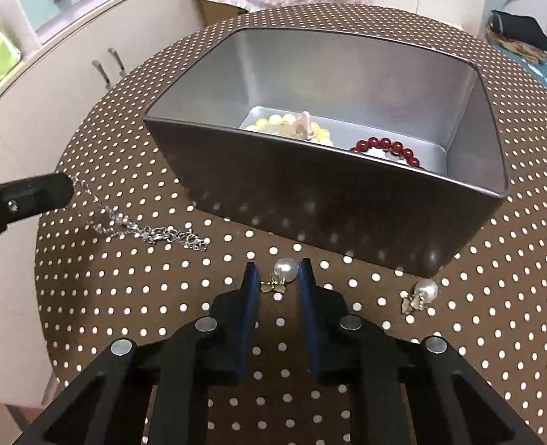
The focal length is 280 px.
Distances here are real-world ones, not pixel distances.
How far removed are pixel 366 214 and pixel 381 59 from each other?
0.09 meters

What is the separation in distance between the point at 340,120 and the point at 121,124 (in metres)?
0.20

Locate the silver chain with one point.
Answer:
[147, 228]

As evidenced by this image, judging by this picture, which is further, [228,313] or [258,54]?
[258,54]

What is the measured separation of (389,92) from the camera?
0.459 ft

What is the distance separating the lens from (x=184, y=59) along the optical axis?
27.4 centimetres

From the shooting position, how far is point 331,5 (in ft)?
1.06

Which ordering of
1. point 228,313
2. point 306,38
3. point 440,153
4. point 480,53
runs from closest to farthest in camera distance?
point 228,313
point 306,38
point 440,153
point 480,53

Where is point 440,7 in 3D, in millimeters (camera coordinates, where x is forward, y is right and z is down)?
(946, 913, -1148)

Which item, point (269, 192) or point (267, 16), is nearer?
point (269, 192)

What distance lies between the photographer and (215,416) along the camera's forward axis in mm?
101

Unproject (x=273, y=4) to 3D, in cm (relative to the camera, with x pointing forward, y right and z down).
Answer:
(69.3, -0.3, -70.1)

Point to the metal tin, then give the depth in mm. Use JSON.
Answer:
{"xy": [326, 213], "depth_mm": 105}

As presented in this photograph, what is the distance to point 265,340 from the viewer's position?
0.387 ft

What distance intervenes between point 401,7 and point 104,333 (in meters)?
1.75

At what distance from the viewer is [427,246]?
3.70 inches

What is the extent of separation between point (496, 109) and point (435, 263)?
190 mm

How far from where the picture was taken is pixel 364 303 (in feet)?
0.39

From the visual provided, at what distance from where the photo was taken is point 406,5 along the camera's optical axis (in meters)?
1.03
